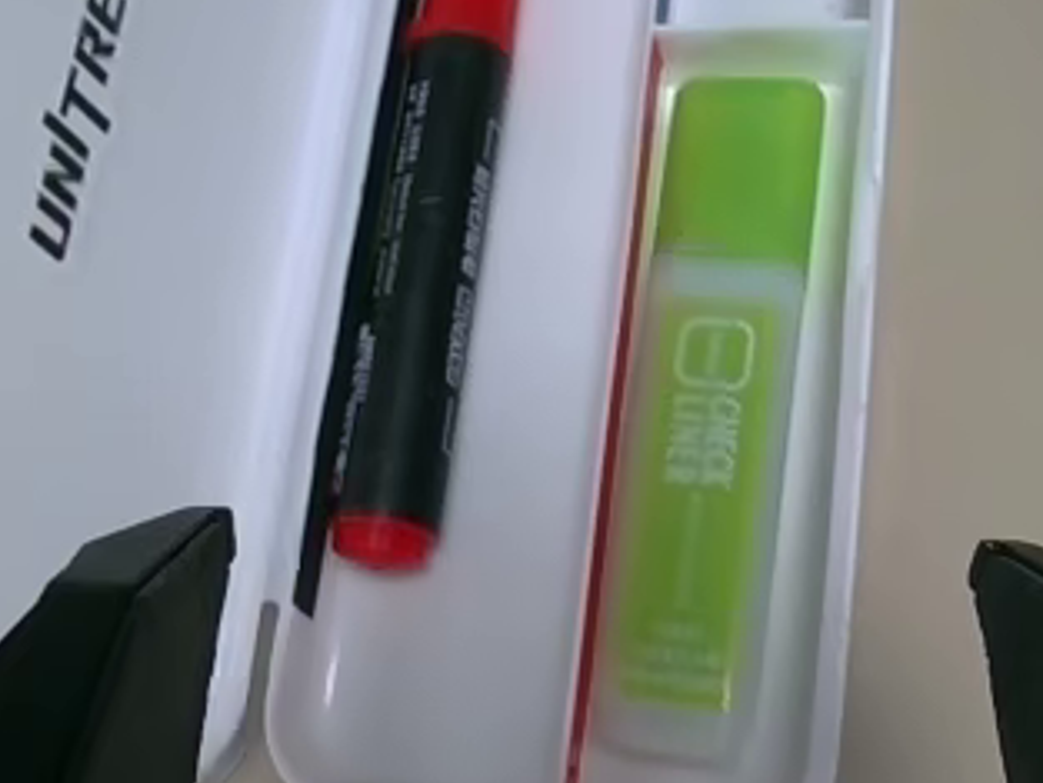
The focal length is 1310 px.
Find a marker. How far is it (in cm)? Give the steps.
Position in the image: (428, 251)
Edge pixels: (380, 225), (482, 241)
Span in pixels = √((482 − 380)² + (241 − 225)²) = 103 px
Actual span ≈ 1.7 cm
Distance from the camera = focal length × actual span / span in pixels = 1310 × 1.7 / 103 = 21.6 cm
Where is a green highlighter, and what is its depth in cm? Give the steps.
Position in the image: (694, 531)
Edge pixels: (666, 759), (751, 78)
Span in pixels = √((751 − 666)² + (759 − 78)²) = 686 px
Actual span ≈ 11.4 cm
Distance from the camera = focal length × actual span / span in pixels = 1310 × 11.4 / 686 = 21.8 cm
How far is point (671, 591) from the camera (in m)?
0.201
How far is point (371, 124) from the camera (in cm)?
22.8
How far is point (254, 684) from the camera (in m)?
0.214
